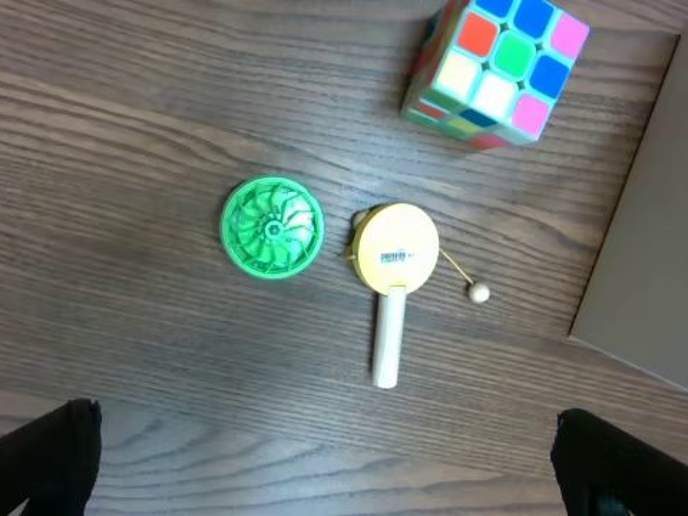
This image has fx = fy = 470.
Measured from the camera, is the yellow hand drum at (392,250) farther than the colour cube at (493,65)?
yes

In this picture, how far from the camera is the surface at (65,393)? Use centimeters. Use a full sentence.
From where the picture was taken, the surface at (65,393) is about 24.6 centimeters away.

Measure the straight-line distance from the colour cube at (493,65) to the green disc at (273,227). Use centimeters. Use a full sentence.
The vector from the colour cube at (493,65) to the green disc at (273,227) has a length of 12.4 centimeters.

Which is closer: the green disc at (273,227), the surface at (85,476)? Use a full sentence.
Weighing the green disc at (273,227) against the surface at (85,476) for camera distance, the nearer is the surface at (85,476).

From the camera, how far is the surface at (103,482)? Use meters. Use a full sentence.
From the viewpoint of this photo, the surface at (103,482) is 0.256 meters away.

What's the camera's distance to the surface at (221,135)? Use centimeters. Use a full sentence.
In camera coordinates, the surface at (221,135) has a depth of 24.3 centimeters.

